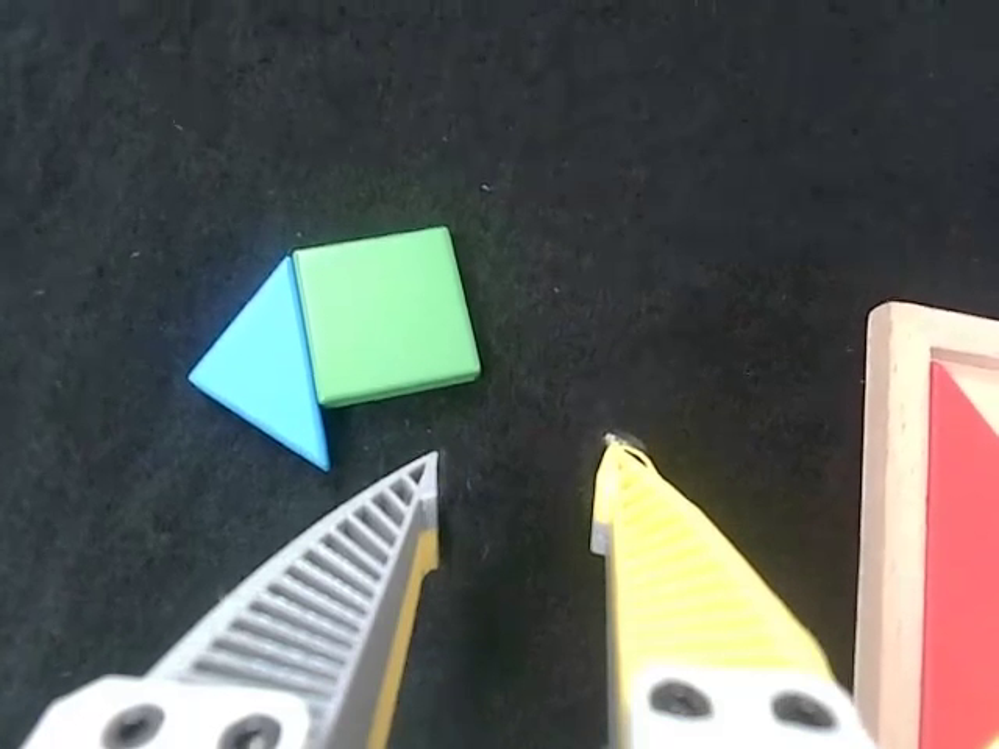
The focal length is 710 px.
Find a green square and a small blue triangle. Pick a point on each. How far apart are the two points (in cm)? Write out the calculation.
Green square: at (391, 334), depth ≈ 15.2 cm
Small blue triangle: at (255, 370), depth ≈ 14.8 cm
Difference in the image plane ≈ 2.9 cm
Depth difference = 15.2 - 14.8 = 0.4 cm
Distance = sqrt(difference in the image plane^2 + depth difference^2) = sqrt(2.9^2 + 0.4^2) = 2.9 cm
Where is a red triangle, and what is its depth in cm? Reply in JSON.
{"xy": [962, 503], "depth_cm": 16.0}
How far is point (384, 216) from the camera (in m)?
0.167
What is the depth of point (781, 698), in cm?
7.6
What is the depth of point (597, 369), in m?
0.165
